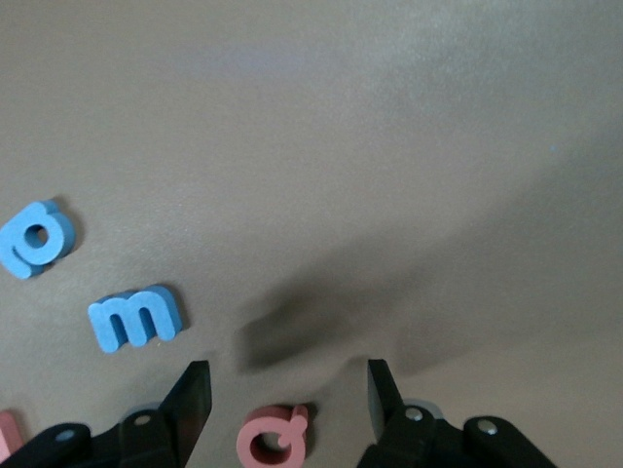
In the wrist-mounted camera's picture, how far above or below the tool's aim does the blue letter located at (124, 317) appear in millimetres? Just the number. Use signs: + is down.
-24

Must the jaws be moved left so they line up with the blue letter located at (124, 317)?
Yes.

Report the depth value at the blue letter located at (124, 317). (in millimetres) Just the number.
163

